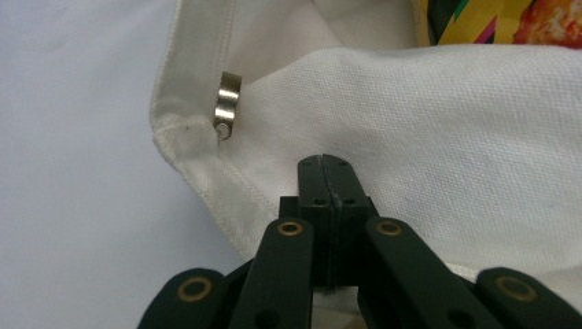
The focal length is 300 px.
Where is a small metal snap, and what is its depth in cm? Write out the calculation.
Location: (227, 104)
Opposite edges: (219, 139), (232, 74)
Size in the image = √((232 − 219)² + (139 − 74)²) = 66 px
Physical size ≈ 2.5 cm
Depth = focal length × physical size / size in the image = 300 × 2.5 / 66 = 11.4 cm
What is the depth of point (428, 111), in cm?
8.9
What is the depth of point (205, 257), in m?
0.112
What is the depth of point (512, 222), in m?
0.090
